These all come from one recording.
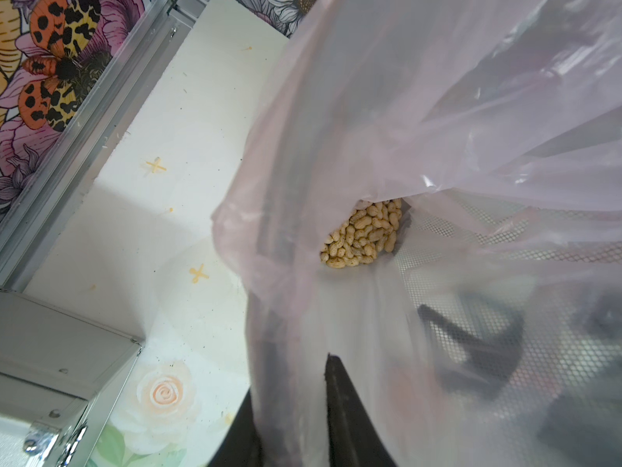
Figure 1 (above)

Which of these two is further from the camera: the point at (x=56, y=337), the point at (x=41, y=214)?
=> Probably the point at (x=41, y=214).
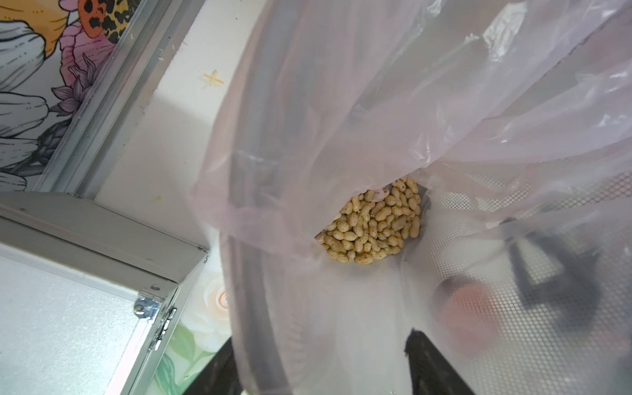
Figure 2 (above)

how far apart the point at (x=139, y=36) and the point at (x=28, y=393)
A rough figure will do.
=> Around 35 centimetres.
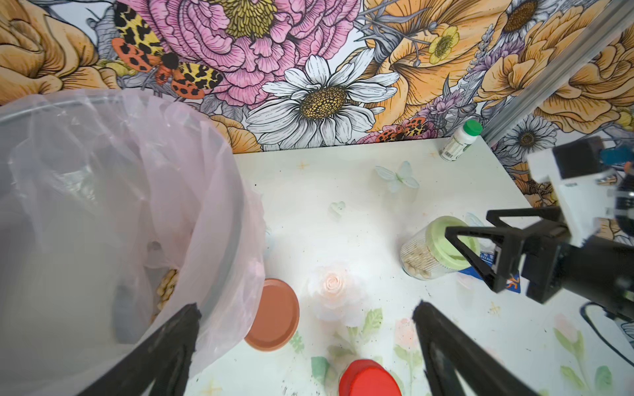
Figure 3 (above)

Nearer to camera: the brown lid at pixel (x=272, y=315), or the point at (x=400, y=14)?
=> Closer: the brown lid at pixel (x=272, y=315)
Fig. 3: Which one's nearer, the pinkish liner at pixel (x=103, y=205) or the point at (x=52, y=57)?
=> The closer one is the pinkish liner at pixel (x=103, y=205).
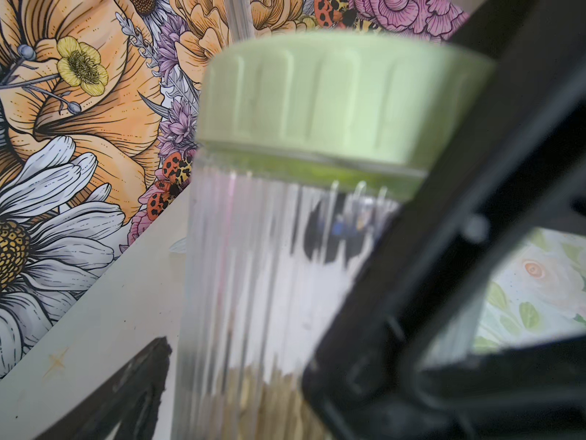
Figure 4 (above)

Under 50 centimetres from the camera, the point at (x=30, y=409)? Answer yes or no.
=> yes
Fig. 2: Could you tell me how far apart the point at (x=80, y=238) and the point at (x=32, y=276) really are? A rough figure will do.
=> approx 5 centimetres
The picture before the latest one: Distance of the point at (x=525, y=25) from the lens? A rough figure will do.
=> The camera is 44 centimetres from the point at (x=525, y=25).
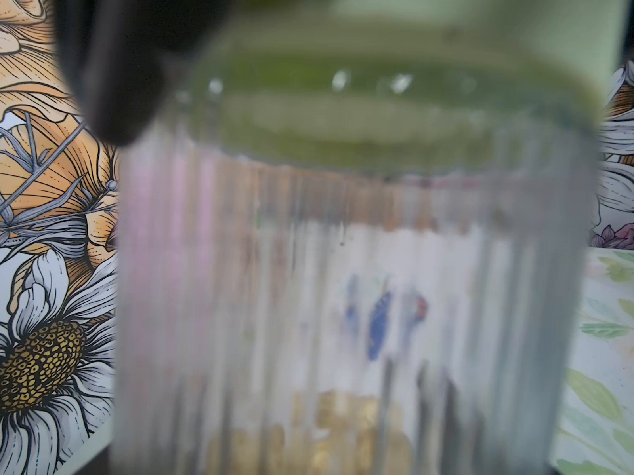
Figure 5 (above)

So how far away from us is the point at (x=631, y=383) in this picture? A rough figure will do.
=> About 28 centimetres.
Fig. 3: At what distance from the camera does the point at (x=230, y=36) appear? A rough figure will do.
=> Roughly 35 centimetres from the viewpoint.
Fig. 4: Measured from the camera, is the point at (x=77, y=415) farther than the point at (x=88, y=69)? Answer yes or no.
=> no
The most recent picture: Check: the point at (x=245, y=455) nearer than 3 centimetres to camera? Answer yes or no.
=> no
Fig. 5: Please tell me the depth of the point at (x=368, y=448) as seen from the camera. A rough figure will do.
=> Close to 16 centimetres.
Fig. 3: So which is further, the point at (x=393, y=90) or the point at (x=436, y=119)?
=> The point at (x=436, y=119) lies farther out.
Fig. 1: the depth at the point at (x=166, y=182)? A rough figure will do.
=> I'd estimate 32 centimetres.
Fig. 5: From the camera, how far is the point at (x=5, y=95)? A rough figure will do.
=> 30 centimetres.
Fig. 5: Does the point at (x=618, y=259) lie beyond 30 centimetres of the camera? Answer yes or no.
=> yes
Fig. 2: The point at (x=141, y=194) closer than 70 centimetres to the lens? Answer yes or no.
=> yes
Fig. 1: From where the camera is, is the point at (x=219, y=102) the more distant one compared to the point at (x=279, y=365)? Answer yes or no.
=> yes
